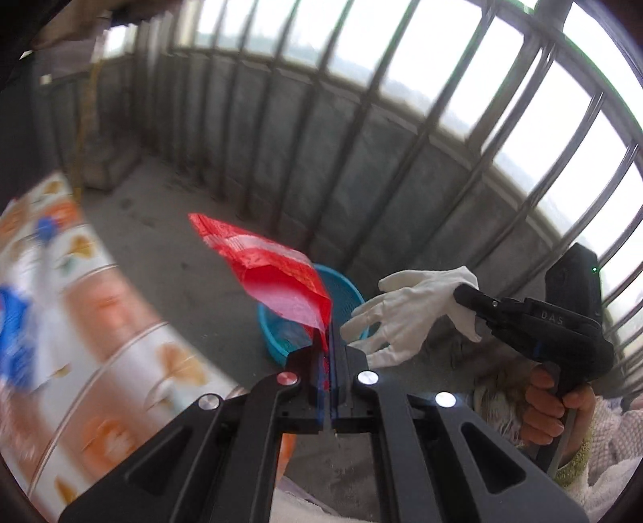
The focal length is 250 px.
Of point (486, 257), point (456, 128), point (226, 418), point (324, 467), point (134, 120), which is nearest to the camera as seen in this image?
point (226, 418)

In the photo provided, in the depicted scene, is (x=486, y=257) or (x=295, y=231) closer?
(x=486, y=257)

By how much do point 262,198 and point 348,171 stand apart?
0.356 m

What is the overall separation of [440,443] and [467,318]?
198 mm

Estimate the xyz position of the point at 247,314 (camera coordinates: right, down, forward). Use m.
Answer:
(-0.213, 0.125, 0.692)

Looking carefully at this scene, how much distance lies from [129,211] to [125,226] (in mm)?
84

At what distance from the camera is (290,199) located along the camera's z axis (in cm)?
79.8

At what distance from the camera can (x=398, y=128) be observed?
504 millimetres

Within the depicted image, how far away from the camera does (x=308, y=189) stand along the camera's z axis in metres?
0.744

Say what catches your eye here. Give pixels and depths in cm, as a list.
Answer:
- red wrapper [277, 274]: 10.9 cm

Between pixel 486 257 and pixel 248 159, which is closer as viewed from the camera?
pixel 486 257

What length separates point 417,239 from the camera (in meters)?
0.665

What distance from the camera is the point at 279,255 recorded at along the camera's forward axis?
118 millimetres

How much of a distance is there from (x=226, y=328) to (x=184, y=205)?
0.546m

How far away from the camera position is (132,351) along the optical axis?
14.9 cm

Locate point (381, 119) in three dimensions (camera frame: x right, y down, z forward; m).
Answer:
(0.147, -0.367, 0.507)

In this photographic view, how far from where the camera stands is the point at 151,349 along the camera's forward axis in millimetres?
161

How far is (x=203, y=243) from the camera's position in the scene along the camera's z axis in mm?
781
